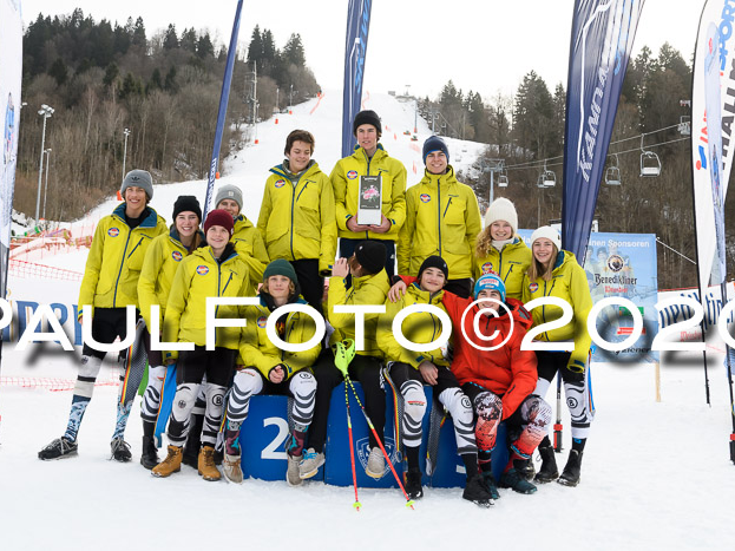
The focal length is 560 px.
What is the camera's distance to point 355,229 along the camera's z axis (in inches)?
160

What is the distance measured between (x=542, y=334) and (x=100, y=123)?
5105cm

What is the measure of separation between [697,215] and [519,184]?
1529 inches

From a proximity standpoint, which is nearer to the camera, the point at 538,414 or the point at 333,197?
the point at 538,414

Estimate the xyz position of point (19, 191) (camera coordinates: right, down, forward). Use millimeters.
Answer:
(-22808, -5488, 36662)

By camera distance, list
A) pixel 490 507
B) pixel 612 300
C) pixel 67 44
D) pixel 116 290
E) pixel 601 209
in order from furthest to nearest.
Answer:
pixel 67 44 → pixel 601 209 → pixel 612 300 → pixel 116 290 → pixel 490 507

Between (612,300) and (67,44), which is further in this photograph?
(67,44)

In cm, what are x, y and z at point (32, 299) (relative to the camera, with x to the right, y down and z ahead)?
(-431, 30, 719)

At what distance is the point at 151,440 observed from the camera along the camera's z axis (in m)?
3.66

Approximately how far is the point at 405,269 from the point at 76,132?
156 ft

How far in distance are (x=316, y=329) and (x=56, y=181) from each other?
43.7 m

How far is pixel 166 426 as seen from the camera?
376cm

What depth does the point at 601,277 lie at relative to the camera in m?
8.53

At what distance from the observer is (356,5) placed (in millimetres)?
6448

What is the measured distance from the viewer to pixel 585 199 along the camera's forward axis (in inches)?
183

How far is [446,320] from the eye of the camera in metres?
3.52

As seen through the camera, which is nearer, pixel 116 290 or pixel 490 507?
pixel 490 507

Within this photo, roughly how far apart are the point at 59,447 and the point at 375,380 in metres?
2.23

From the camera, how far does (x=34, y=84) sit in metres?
52.8

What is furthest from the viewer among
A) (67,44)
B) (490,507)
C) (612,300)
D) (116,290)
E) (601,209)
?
(67,44)

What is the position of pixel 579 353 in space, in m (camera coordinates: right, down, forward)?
(1.37, 0.50, 3.64)

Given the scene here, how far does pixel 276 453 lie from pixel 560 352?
1964mm

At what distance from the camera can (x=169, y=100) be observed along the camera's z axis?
51.5 meters
